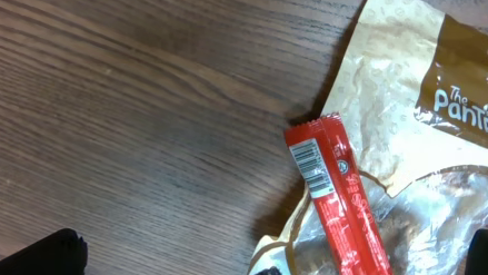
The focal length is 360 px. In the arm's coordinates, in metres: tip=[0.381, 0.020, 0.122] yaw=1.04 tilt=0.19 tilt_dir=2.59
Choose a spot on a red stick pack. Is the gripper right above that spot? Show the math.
Red stick pack: at (318, 143)
Spot straight below the gripper: (267, 123)
Offset right in the picture ≈ 0.029 m
Offset up in the picture ≈ -0.006 m
Picture right, in the arm's axes = (cos(yaw), sin(yaw)) = (cos(1.04), sin(1.04)) = (0.506, 0.862)
Picture up, in the arm's axes = (-sin(yaw), cos(yaw)) = (-0.862, 0.506)
Move = offset right × picture right + offset up × picture up = 0.029 × (0.506, 0.862) + (-0.006) × (-0.862, 0.506) = (0.020, 0.022) m
Target = tip + move = (0.381, 0.020) + (0.020, 0.022) = (0.401, 0.042) m
Distance to move = √(0.020² + 0.022²) = 0.030 m
Lined up (within 0.02 m)? 0.030 ≥ 0.02, so no
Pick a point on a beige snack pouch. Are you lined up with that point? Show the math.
Beige snack pouch: at (466, 115)
Spot straight below the gripper: (267, 123)
Offset right in the picture ≈ 0.106 m
Offset up in the picture ≈ 0.013 m
Picture right, in the arm's axes = (cos(yaw), sin(yaw)) = (cos(1.04), sin(1.04)) = (0.506, 0.862)
Picture up, in the arm's axes = (-sin(yaw), cos(yaw)) = (-0.862, 0.506)
Move = offset right × picture right + offset up × picture up = 0.106 × (0.506, 0.862) + 0.013 × (-0.862, 0.506) = (0.042, 0.098) m
Target = tip + move = (0.381, 0.020) + (0.042, 0.098) = (0.423, 0.118) m
Distance to move = √(0.042² + 0.098²) = 0.107 m
Lined up (within 0.02 m)? 0.107 ≥ 0.02, so no
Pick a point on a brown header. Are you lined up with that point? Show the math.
Brown header: at (481, 86)
Spot straight below the gripper: (267, 123)
Offset right in the picture ≈ 0.115 m
Offset up in the picture ≈ 0.027 m
Picture right, in the arm's axes = (cos(yaw), sin(yaw)) = (cos(1.04), sin(1.04)) = (0.506, 0.862)
Picture up, in the arm's axes = (-sin(yaw), cos(yaw)) = (-0.862, 0.506)
Move = offset right × picture right + offset up × picture up = 0.115 × (0.506, 0.862) + 0.027 × (-0.862, 0.506) = (0.035, 0.113) m
Target = tip + move = (0.381, 0.020) + (0.035, 0.113) = (0.416, 0.133) m
Distance to move = √(0.035² + 0.113²) = 0.118 m
Lined up (within 0.02 m)? 0.118 ≥ 0.02, so no
